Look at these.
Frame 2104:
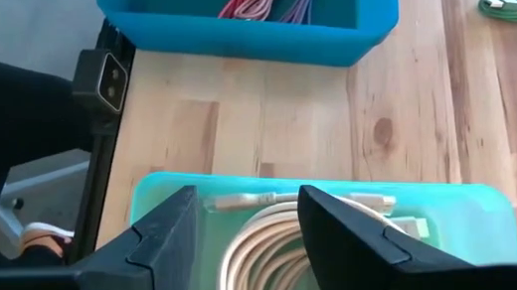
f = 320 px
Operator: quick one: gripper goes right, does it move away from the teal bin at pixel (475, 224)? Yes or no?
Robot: No.
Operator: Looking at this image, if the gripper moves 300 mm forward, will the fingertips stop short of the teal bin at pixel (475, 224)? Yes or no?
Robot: No.
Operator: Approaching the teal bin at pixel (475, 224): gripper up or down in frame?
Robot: down
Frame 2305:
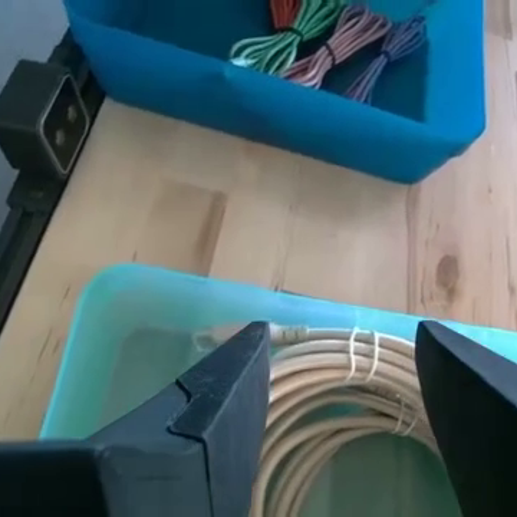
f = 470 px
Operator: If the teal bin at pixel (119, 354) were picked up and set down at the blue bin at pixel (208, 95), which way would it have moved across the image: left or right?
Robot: right
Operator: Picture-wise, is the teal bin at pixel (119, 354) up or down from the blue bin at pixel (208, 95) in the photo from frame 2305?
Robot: down
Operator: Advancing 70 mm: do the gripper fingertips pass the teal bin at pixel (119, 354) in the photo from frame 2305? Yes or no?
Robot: No.
